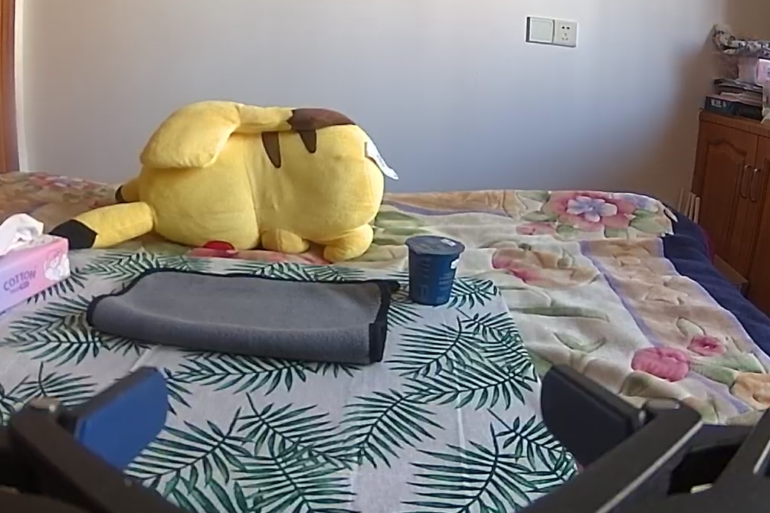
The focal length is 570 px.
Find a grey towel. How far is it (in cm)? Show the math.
Position in the image: (232, 314)
Edge pixels: (88, 309), (386, 323)
Span in the image = sqrt((386 - 88)^2 + (323 - 309)^2) = 298 px
Real span ≈ 30.3 cm
Distance from the camera = focal length * real span / span in the image = 570 * 30.3 / 298 = 58.0 cm
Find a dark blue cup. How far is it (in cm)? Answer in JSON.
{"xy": [432, 255], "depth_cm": 62.8}
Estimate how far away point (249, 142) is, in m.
0.85
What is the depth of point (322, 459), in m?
0.38
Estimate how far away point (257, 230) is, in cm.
85.2
